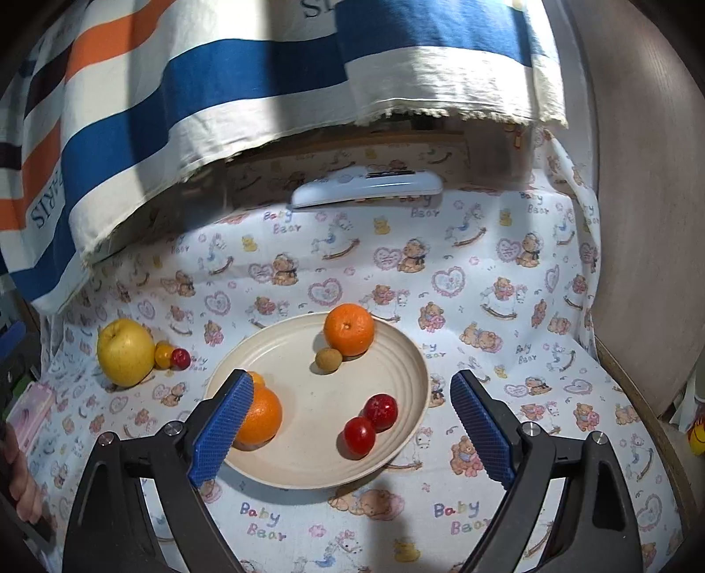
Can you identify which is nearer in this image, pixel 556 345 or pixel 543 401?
pixel 543 401

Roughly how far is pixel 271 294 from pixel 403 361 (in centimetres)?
15.6

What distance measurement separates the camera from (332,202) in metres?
0.241

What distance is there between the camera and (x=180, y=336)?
1.019ft

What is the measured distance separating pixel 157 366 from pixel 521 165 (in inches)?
19.44

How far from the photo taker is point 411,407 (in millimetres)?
194

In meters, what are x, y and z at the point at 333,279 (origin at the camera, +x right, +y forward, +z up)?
(-0.019, 0.279, 0.019)

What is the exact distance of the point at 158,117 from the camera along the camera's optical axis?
157 mm

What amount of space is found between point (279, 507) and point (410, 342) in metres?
0.176

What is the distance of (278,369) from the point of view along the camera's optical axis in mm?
255

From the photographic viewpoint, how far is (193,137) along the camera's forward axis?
6.14 inches

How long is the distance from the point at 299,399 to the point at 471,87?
281mm

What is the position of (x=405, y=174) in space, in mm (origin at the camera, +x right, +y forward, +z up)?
(46, 217, 107)

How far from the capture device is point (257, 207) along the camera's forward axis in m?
0.286

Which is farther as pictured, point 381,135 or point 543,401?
point 381,135

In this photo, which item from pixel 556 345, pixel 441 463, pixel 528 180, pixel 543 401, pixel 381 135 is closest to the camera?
pixel 441 463

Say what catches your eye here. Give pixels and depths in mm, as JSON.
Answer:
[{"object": "cherry tomatoes", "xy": [374, 417], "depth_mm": 181}]

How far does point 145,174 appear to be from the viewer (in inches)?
7.43
